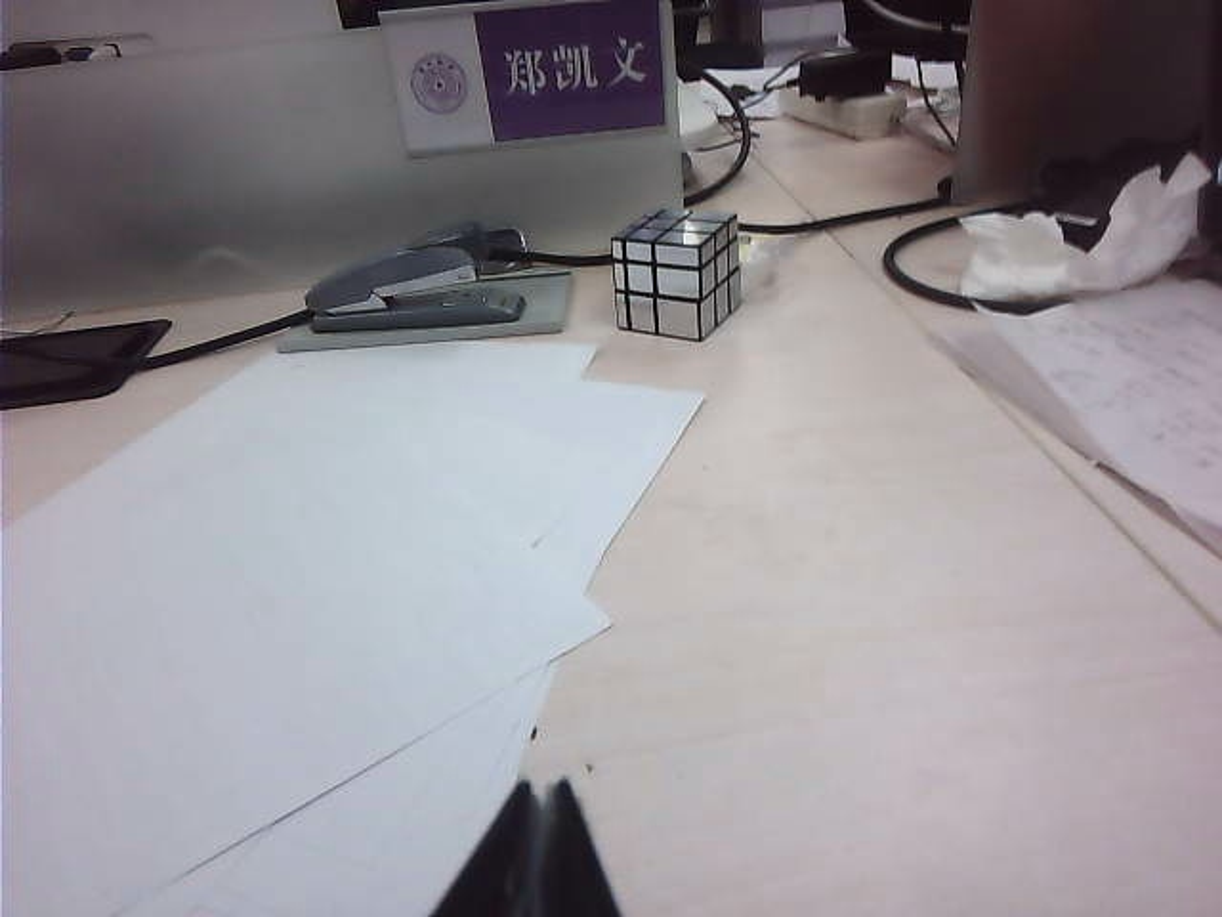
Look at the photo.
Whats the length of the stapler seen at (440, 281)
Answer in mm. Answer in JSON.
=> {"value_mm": 139}
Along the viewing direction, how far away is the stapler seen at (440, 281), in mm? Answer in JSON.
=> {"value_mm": 542}
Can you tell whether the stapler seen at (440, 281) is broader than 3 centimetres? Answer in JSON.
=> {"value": true}
